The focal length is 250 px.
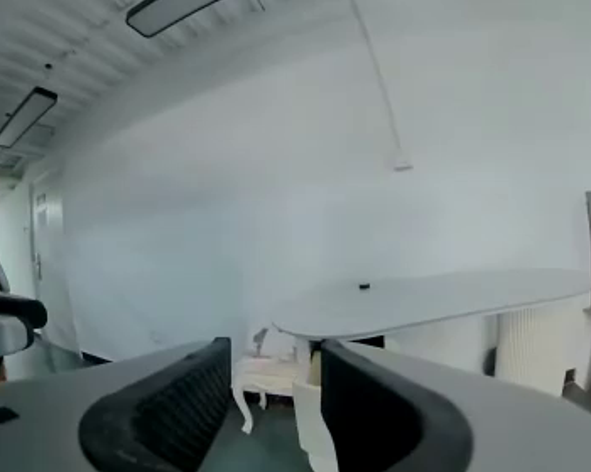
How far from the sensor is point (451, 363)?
1151mm

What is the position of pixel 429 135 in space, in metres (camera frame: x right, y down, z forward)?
(0.680, -0.488, 1.154)

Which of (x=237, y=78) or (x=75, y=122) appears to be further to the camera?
(x=75, y=122)

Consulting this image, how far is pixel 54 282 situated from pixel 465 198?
11.722 ft

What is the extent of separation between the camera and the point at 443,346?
1.16 meters

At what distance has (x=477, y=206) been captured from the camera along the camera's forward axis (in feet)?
3.65

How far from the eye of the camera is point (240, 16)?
1.38 meters

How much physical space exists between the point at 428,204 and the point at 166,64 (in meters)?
2.06

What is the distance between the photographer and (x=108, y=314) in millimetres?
1780

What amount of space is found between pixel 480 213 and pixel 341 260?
2.370 feet

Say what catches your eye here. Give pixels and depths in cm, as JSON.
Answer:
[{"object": "table", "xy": [436, 287], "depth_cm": 98.3}]

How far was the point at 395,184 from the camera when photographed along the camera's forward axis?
1.21m

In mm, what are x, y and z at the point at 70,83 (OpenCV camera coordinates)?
(-1942, -1312, 1482)

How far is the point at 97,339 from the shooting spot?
1.85 m

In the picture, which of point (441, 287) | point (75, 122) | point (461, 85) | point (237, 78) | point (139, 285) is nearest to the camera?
point (441, 287)

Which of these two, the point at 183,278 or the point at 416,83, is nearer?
the point at 416,83

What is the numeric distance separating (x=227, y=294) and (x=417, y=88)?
1.56 meters

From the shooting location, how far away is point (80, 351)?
196.0cm
